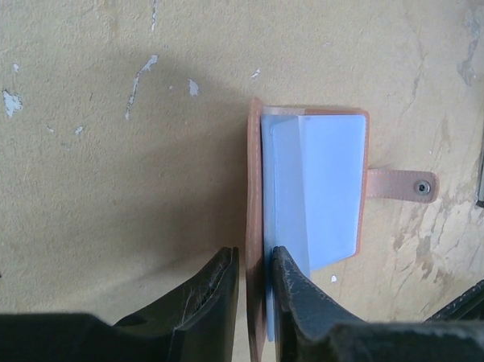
- Please check if the fingers are aligned to the card holder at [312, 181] within 2 cm. Answer yes or no.
= No.
- How deep is the card holder relative to the fingertips, in the gripper's pointing direction, in centimetres? Leave out the unit.
= 5.8
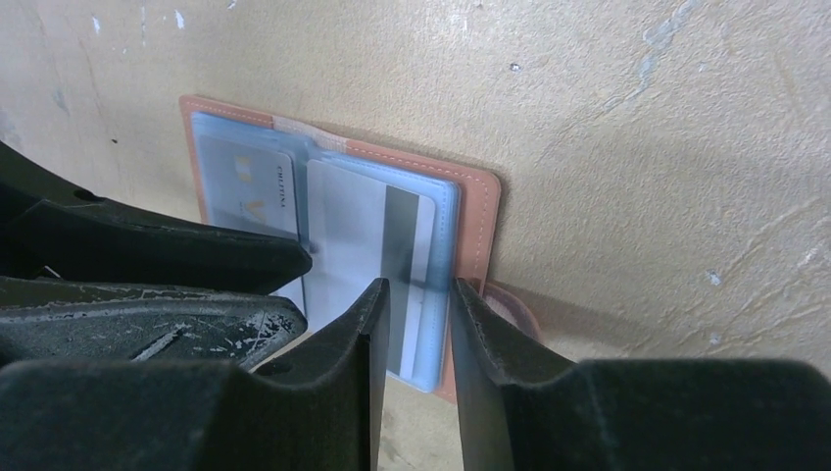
- Please check if the fingers are aligned to the white credit card at [370, 218] within 4 cm. Answer yes or no.
= Yes.
- How deep is the white credit card at [370, 218] relative to the fingertips, in the gripper's pointing direction, in centimetres? Leave out the unit.
= 2.3
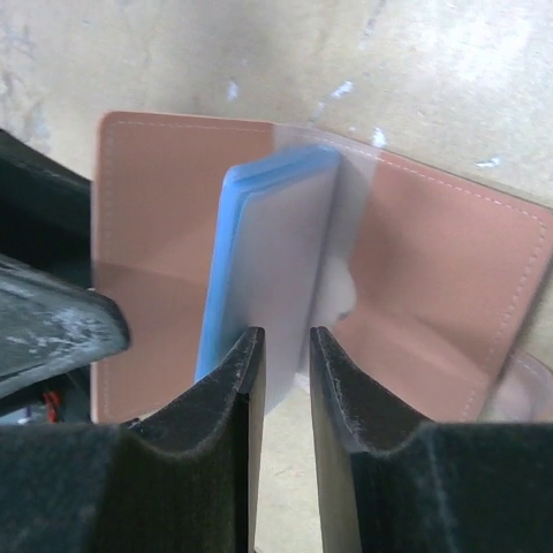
- Please check if the fingers are aligned to the card holder at [439, 244] within 3 cm. Answer yes or no.
= No.
- How deep is the card holder at [439, 244] relative to the fingertips, in the gripper's pointing direction, in centimetres? Leave out the unit.
= 2.5
